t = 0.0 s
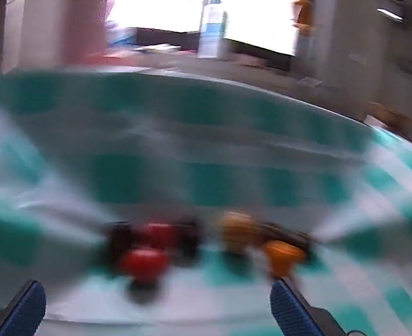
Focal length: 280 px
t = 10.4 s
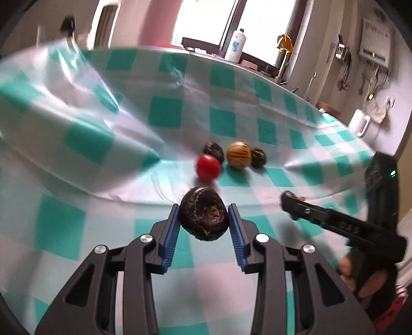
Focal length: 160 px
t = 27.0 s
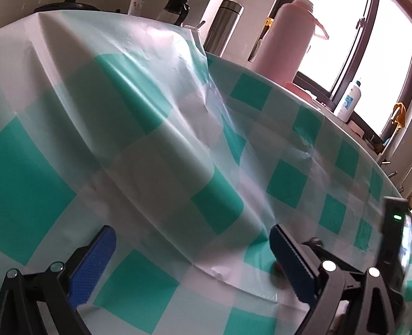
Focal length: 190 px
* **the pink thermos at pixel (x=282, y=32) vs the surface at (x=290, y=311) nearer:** The surface at (x=290, y=311).
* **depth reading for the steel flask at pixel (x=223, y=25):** 407mm.
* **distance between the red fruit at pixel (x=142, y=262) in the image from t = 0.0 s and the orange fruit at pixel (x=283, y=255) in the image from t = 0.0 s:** 141mm.
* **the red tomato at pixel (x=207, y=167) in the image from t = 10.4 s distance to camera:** 216mm.
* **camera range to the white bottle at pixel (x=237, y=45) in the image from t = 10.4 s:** 740mm.
